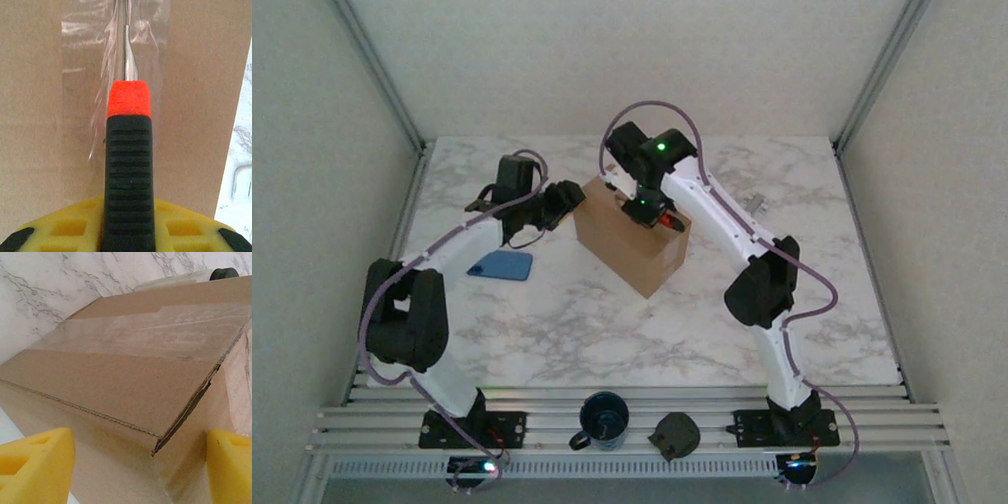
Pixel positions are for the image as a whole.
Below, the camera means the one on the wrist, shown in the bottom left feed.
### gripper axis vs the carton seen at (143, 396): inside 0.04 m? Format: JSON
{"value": true}

